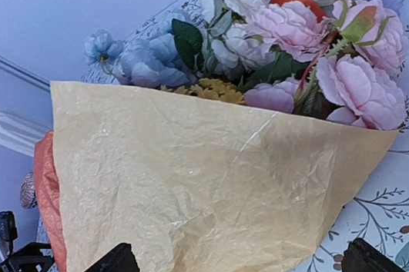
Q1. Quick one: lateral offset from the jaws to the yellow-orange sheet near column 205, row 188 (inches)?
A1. Left by 0.9 inches.

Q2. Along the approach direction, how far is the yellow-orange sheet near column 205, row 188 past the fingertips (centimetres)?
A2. 8.4 centimetres.

